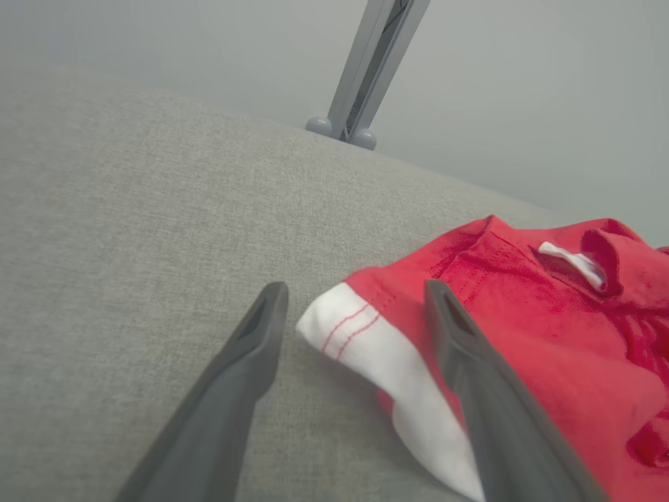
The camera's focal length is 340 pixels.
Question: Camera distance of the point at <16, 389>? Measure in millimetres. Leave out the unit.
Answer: 98

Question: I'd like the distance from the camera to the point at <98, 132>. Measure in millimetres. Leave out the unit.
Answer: 178

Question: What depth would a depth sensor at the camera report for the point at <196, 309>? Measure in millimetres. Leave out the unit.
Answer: 130

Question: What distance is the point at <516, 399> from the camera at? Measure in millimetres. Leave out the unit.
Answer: 63

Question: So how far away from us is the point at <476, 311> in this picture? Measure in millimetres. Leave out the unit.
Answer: 153

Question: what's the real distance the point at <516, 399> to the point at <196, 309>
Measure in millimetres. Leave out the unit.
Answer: 108

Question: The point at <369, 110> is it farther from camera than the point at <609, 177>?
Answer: nope

